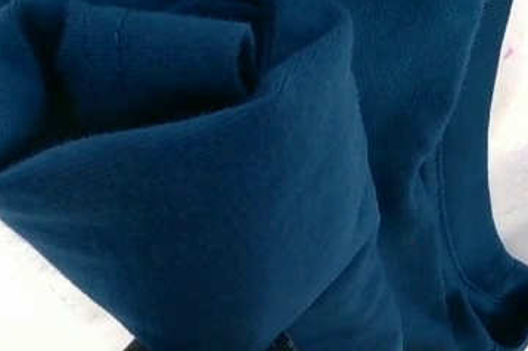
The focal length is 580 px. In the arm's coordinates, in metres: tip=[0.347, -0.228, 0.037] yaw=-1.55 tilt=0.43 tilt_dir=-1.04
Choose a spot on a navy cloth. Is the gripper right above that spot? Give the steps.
Navy cloth: pixel (224, 102)
Spot straight below the gripper: (221, 328)
Gap right in the picture ≈ -0.001 m
Gap up in the picture ≈ 0.065 m
Picture right, in the arm's axes = (cos(yaw), sin(yaw)) = (cos(-1.55), sin(-1.55)) = (0.021, -1.000)
Picture up, in the arm's axes = (-sin(yaw), cos(yaw)) = (1.000, 0.021)
Move = gap right × picture right + gap up × picture up = -0.001 × (0.021, -1.000) + 0.065 × (1.000, 0.021) = (0.065, 0.002) m
Target = tip + move = (0.347, -0.228) + (0.065, 0.002) = (0.412, -0.226) m
Distance to move = √(0.065² + 0.002²) = 0.065 m
Lined up (within 0.02 m)? 0.065 ≥ 0.02, so no
